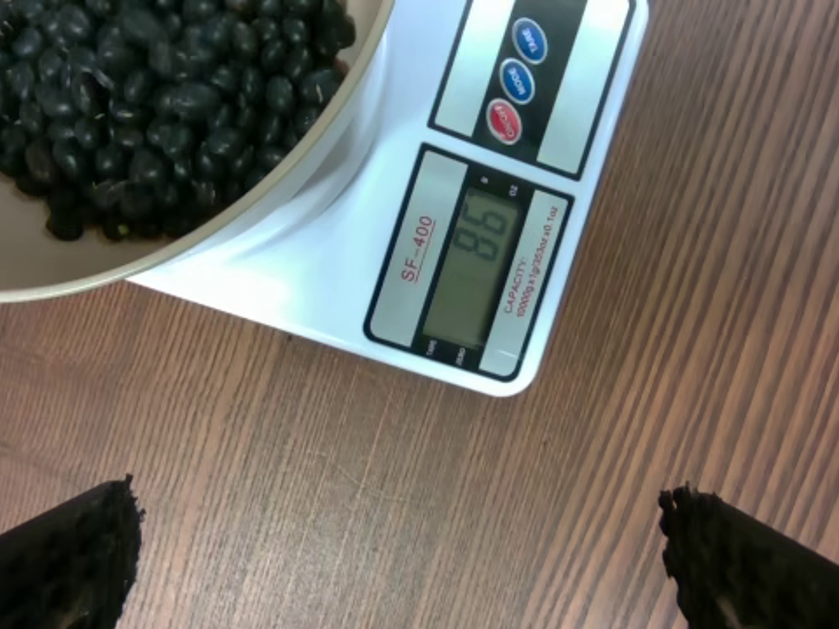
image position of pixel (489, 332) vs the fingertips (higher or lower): Higher.
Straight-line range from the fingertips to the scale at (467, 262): 11.0 centimeters.
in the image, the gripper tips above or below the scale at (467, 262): Below.
